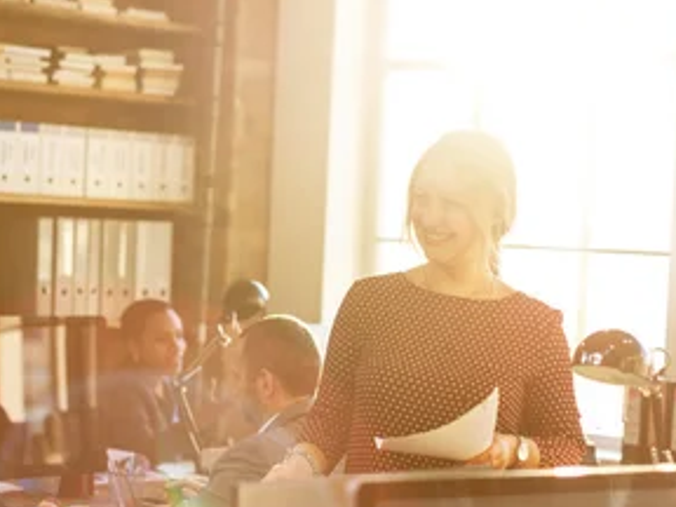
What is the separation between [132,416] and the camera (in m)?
5.73

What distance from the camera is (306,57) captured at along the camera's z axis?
23.7 feet

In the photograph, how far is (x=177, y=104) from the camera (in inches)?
285

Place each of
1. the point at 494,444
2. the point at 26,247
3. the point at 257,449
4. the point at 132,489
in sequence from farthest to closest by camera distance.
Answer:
the point at 26,247
the point at 132,489
the point at 257,449
the point at 494,444

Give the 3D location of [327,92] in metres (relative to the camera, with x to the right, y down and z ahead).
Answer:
(-0.04, -0.69, 7.15)

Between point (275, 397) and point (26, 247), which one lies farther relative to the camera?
point (26, 247)

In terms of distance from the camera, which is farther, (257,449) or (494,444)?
(257,449)

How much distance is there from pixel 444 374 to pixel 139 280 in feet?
13.2

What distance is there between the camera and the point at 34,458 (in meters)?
4.27

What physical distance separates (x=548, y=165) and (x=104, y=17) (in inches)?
75.8

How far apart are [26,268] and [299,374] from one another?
3029 millimetres

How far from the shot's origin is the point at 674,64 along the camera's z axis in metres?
6.35

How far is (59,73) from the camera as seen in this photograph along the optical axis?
6.81m

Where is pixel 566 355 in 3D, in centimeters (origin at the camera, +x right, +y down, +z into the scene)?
(44, 20, 318)

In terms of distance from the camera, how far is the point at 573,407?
3.12 m

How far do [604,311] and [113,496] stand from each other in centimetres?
290

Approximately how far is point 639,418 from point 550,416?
4.55ft

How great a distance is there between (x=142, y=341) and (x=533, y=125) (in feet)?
6.07

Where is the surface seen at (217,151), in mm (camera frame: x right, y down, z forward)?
(-520, -439, 7176)

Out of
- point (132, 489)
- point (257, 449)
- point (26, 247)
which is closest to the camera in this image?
point (257, 449)

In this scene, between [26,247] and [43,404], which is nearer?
[43,404]

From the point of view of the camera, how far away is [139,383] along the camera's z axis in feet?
19.2

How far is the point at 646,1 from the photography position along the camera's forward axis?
6446 millimetres
